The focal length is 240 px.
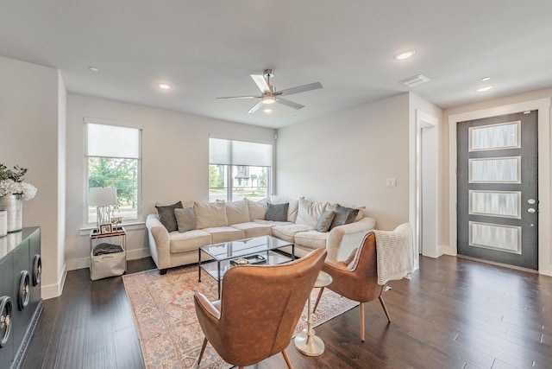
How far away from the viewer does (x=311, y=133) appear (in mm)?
5156

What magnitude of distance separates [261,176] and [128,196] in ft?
9.38

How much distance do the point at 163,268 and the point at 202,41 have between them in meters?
2.90

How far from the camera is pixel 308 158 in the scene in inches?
207

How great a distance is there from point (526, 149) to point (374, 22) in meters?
3.49

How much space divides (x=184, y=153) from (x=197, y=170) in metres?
0.42

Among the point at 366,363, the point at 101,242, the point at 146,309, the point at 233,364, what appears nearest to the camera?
the point at 233,364

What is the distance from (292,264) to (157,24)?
2.19 metres

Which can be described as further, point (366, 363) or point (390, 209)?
point (390, 209)

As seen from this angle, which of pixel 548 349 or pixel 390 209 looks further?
pixel 390 209

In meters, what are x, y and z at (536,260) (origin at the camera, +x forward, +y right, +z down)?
(3.58, 3.84, 1.12)

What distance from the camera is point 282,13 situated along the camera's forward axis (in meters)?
1.88

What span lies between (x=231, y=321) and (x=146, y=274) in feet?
9.04

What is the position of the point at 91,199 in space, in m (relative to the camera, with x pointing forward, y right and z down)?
(3.36, -2.54, 0.20)

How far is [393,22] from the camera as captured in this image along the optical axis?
1.98m

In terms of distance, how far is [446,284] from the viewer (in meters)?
3.16

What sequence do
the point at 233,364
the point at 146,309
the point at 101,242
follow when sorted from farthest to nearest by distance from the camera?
the point at 101,242
the point at 146,309
the point at 233,364

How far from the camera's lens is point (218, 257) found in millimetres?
2787

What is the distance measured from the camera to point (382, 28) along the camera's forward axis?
2078mm

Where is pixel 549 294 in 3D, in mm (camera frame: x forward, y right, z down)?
(2873, 3232, 1293)

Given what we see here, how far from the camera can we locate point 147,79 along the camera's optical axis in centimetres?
312

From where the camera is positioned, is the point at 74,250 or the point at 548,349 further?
the point at 74,250

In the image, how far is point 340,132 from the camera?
4.55 metres
